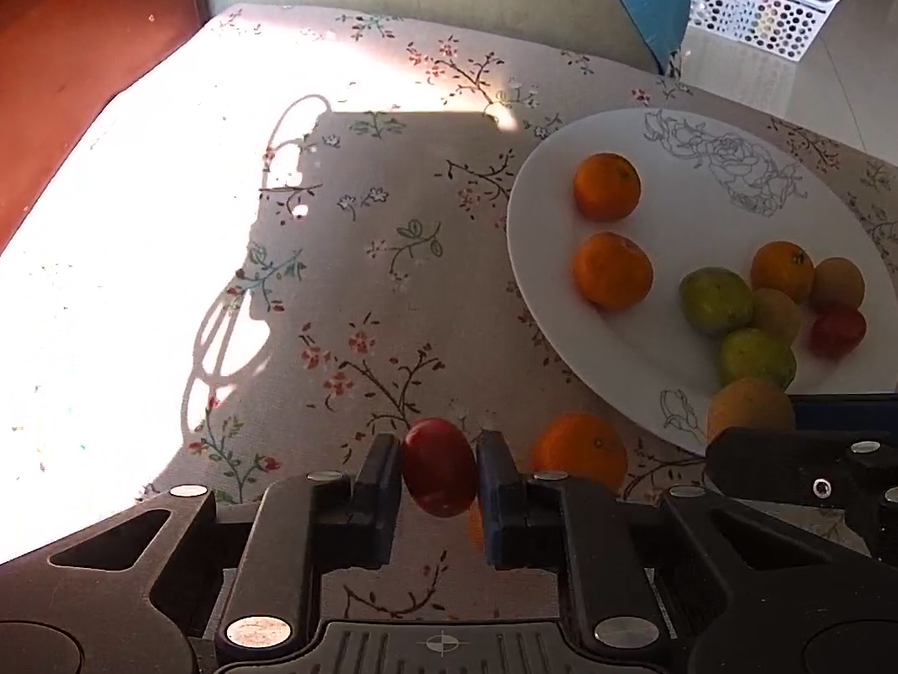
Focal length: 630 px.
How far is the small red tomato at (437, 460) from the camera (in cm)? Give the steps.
True size ≈ 2.3 cm
Edge pixels: (430, 418), (448, 517)
Size in pixels = sqrt((448 - 430)^2 + (517 - 418)^2) = 101 px
Distance = focal length * true size / size in pixels = 630 * 2.3 / 101 = 14.3 cm
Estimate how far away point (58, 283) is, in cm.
24.7
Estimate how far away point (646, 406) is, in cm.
21.8
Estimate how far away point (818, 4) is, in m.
0.96
